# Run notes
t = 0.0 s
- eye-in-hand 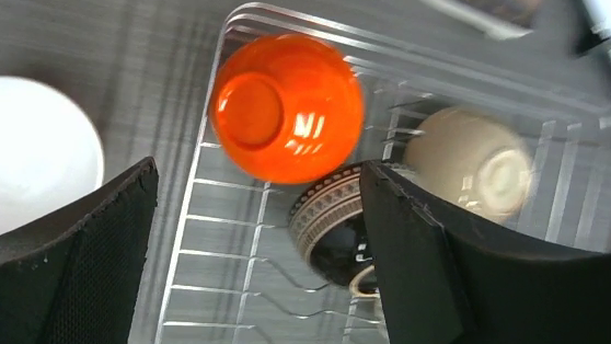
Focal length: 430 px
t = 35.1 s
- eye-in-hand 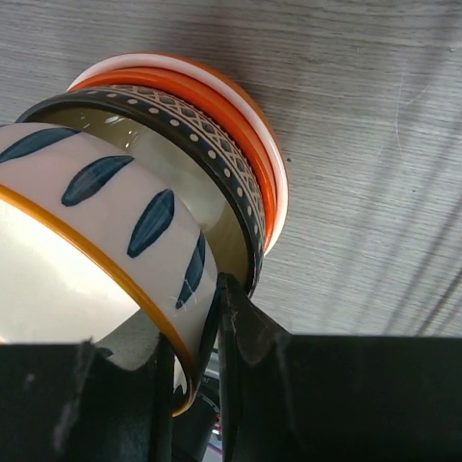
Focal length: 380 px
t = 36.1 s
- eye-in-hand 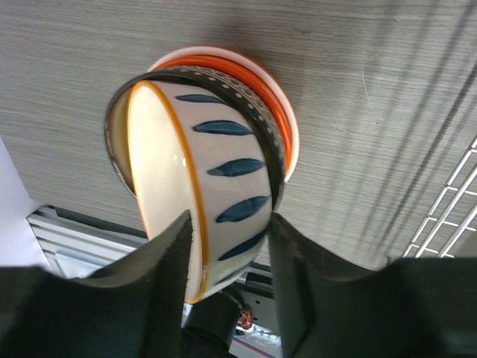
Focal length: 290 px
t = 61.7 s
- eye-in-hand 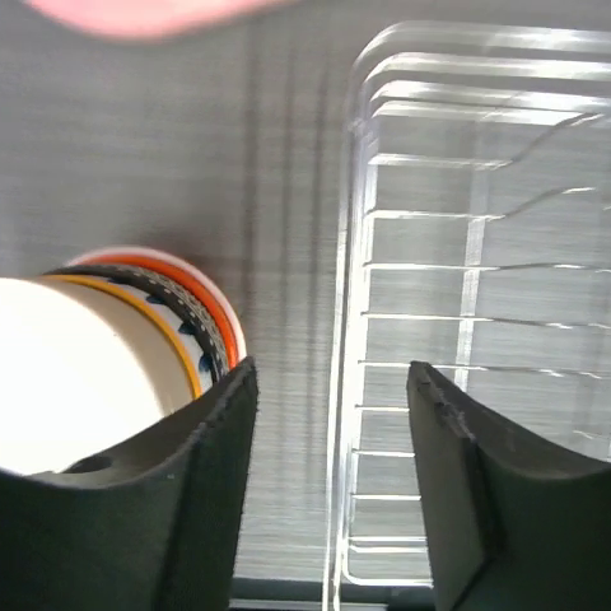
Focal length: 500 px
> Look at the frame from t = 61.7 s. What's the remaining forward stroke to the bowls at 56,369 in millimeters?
8 millimetres ahead.
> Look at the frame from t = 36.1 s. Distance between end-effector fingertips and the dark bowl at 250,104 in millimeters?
56 millimetres.
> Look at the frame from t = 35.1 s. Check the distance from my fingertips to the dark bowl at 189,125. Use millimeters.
58 millimetres, roughly.
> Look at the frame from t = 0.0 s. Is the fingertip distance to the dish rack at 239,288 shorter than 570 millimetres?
Yep
